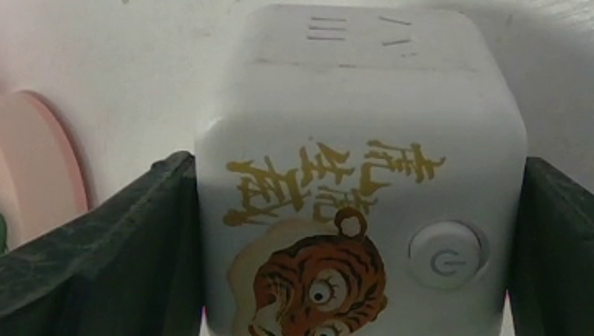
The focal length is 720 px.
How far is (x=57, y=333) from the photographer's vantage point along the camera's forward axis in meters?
0.079

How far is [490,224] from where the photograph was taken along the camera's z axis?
0.123m

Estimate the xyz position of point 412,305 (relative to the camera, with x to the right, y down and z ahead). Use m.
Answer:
(0.021, 0.024, 0.130)

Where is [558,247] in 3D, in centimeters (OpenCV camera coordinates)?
(3.9, 1.2, 10.5)

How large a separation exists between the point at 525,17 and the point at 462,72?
0.052 m

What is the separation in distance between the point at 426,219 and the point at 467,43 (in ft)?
0.133

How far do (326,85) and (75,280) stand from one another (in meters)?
0.052

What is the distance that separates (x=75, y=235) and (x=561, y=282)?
68 millimetres

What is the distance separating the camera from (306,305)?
13.1 cm

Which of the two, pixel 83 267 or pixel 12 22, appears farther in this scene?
pixel 12 22

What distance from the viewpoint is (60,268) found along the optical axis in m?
0.090

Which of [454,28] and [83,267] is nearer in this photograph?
[83,267]

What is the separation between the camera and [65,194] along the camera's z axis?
0.984 feet

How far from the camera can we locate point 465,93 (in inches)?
4.69

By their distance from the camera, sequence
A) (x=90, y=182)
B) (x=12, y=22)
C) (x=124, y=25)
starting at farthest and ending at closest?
(x=12, y=22) > (x=90, y=182) > (x=124, y=25)

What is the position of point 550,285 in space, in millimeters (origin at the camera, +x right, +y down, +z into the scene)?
(39, 18, 110)

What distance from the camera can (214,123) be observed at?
0.392 feet

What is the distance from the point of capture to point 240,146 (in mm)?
120

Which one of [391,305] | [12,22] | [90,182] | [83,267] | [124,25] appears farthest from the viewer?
[12,22]

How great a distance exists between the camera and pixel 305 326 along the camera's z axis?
13.3 cm

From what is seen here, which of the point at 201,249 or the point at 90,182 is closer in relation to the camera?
the point at 201,249

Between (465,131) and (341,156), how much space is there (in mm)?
21

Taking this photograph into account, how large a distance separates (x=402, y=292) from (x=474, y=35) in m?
0.056
